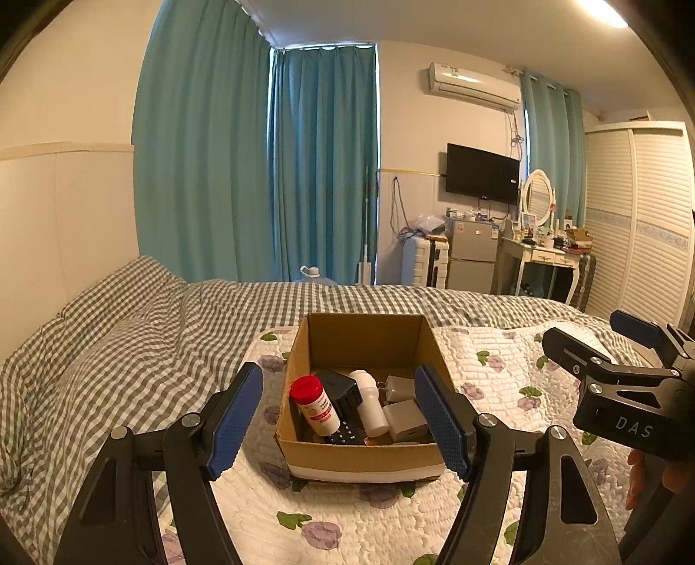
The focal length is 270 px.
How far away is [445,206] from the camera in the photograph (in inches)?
81.42

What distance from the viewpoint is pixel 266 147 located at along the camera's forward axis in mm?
1900

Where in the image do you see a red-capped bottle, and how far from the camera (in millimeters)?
(314, 405), 276 millimeters

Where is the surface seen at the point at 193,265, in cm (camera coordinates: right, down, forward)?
(-71.6, -16.2, 119.8)

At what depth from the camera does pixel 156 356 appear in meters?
0.378

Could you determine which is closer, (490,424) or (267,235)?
(490,424)

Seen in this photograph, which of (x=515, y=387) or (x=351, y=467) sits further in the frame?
(x=515, y=387)

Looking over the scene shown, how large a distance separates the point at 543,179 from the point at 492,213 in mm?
667

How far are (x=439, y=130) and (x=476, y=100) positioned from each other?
21.07 inches

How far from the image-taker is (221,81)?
3.442 ft

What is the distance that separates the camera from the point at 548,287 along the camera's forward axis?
2069 millimetres

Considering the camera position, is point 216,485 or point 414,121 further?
point 414,121

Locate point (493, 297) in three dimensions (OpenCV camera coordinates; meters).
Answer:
(0.463, -0.001, 0.695)

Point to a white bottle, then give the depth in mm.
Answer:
[370, 407], 335 mm

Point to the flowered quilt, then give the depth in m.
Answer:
(361, 522), 0.215 m

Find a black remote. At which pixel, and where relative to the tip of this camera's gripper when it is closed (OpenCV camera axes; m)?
(345,435), offset (0.011, 0.132, 0.164)

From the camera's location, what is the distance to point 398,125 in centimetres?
189.6

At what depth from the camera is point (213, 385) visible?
1.205 ft

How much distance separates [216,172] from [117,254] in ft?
2.729

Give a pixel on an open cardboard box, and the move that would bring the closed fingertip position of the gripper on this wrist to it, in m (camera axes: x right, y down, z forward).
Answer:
[363, 339], offset (0.042, 0.031, 0.288)

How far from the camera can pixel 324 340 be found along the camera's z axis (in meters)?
0.423

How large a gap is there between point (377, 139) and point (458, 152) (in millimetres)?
700

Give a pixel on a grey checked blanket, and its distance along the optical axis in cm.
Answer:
(130, 339), 38.1 cm
